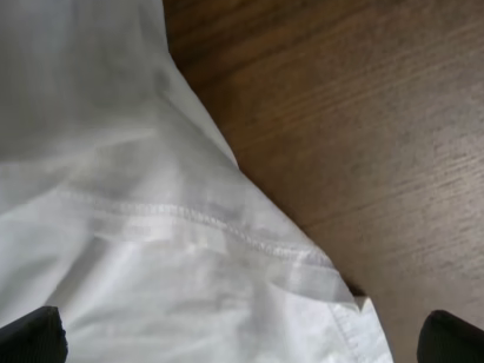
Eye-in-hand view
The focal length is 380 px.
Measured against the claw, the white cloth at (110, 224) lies left.
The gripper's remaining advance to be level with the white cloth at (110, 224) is 3 inches.
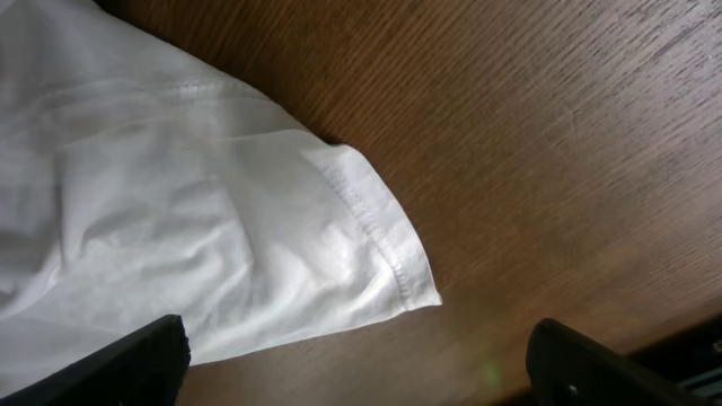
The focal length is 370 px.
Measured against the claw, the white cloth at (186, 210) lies left.
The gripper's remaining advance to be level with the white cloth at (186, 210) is 3 inches.
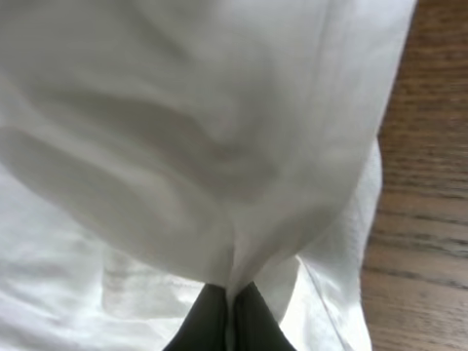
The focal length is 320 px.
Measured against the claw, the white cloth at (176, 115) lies left.
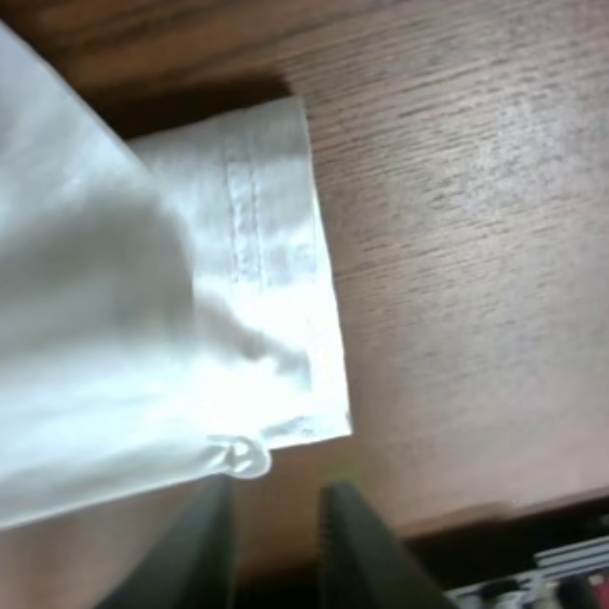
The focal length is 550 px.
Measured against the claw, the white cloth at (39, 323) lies left.
